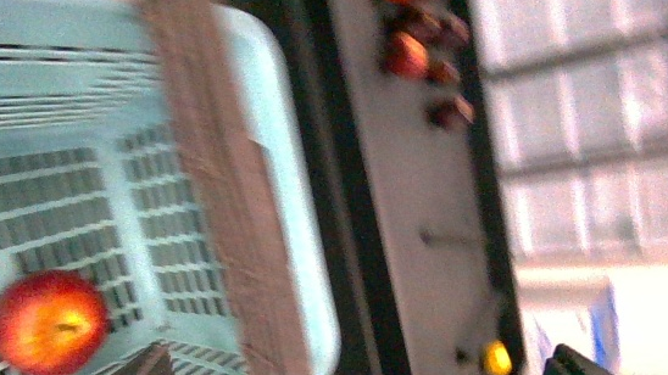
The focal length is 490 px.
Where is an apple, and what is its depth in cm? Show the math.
Position in the image: (48, 324)
Edge pixels: (18, 368), (79, 276)
Size in the image = √((79 - 18)² + (368 - 276)²) = 110 px
Actual size ≈ 7.8 cm
Distance from the camera = focal length × actual size / size in the image = 490 × 7.8 / 110 = 34.7 cm
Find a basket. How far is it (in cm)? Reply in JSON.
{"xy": [50, 168], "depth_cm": 40.8}
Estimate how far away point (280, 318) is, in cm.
17.4
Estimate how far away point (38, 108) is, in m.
0.36
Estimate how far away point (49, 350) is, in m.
0.35
